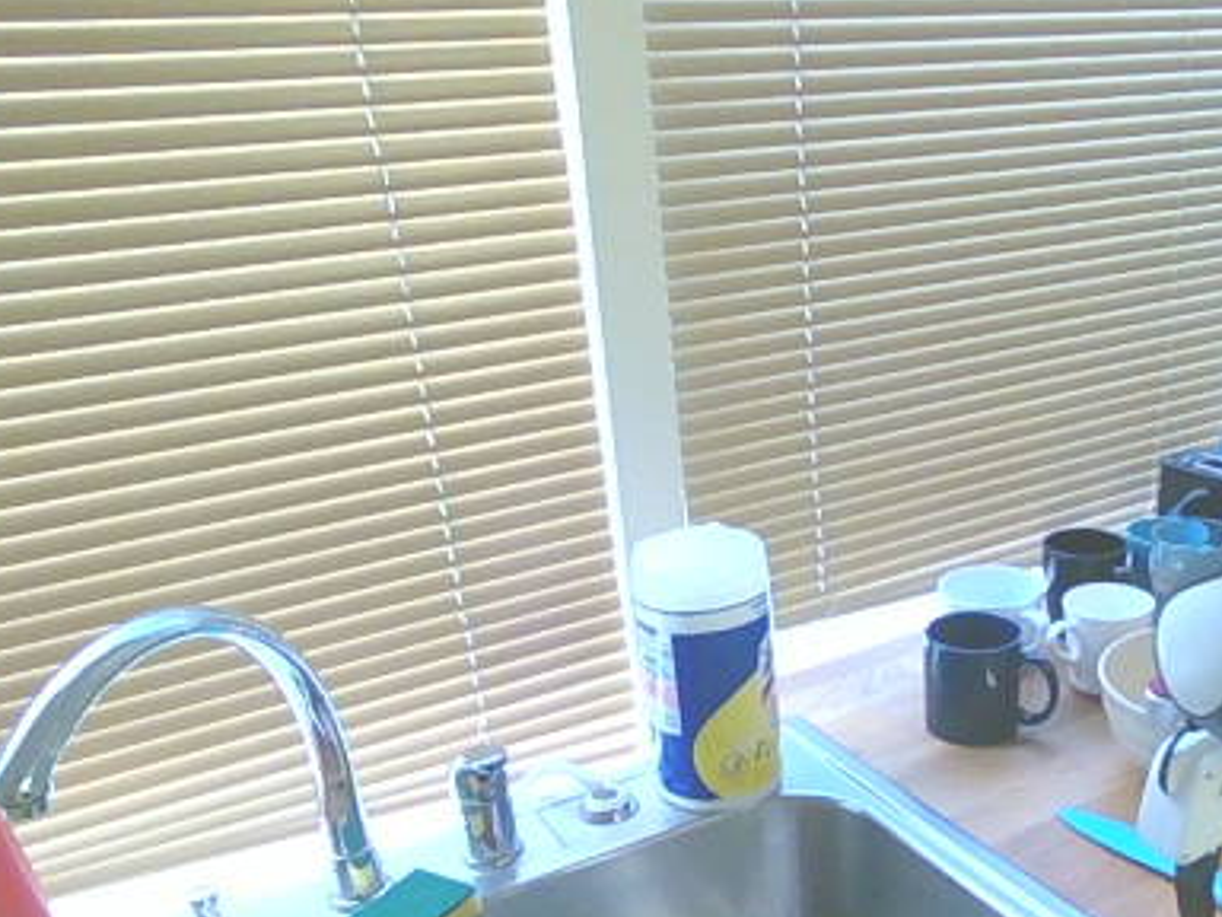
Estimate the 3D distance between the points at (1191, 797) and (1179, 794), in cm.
0.7
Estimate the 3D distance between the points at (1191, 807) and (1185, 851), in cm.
3.2
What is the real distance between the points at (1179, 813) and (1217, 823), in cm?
3.9
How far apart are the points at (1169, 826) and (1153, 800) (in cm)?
1.7
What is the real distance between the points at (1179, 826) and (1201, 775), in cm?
3.4
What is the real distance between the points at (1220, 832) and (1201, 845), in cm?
1.7
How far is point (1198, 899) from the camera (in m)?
0.815
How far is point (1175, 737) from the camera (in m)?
0.737
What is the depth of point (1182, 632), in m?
0.635
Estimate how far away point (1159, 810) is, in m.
0.757
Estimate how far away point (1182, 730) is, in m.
0.737
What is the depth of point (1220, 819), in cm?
76.9
